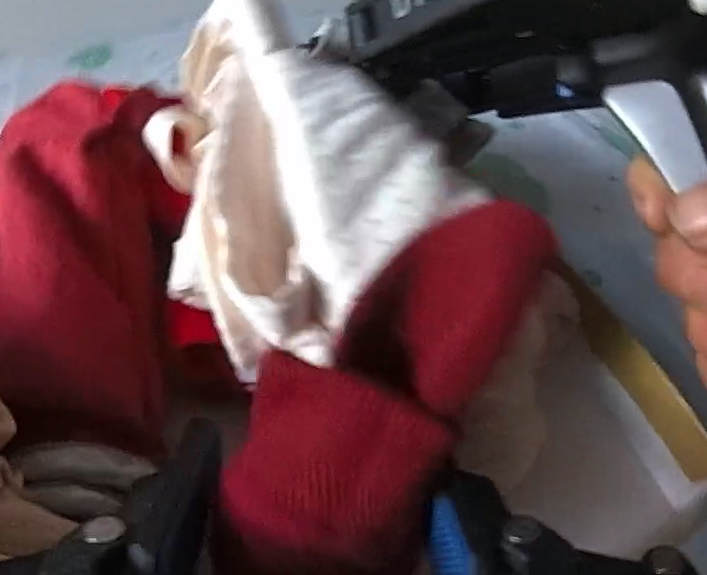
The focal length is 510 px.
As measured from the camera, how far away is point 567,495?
0.140 meters

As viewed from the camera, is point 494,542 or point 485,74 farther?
point 485,74

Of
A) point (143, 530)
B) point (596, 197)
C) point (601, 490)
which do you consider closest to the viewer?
point (143, 530)

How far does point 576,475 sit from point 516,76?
0.437 ft

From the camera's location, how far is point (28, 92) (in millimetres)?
300

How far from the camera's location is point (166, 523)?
0.248 ft

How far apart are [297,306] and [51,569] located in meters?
0.067

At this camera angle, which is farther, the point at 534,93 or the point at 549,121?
the point at 549,121

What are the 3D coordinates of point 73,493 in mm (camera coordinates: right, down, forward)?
(-63, 47, 97)

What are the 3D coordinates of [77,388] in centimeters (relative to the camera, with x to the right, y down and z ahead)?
(-6.6, 2.4, 10.8)

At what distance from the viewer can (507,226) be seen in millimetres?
95

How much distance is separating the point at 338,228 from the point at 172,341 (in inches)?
2.43

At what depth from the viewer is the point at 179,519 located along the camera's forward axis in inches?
3.08

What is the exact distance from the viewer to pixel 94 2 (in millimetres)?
372

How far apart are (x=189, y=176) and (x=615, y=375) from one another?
16.1 cm

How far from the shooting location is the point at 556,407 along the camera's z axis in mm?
162

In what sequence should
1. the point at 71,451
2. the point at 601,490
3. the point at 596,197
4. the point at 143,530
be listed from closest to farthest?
the point at 143,530 < the point at 71,451 < the point at 601,490 < the point at 596,197

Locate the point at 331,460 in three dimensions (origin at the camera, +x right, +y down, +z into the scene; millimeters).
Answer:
(-4, 32, 89)

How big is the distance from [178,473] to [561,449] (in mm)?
121

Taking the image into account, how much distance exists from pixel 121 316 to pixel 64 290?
1.7 centimetres

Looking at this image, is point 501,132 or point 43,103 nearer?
point 43,103

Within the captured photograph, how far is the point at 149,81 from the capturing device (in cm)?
31.6

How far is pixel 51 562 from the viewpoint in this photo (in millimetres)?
60
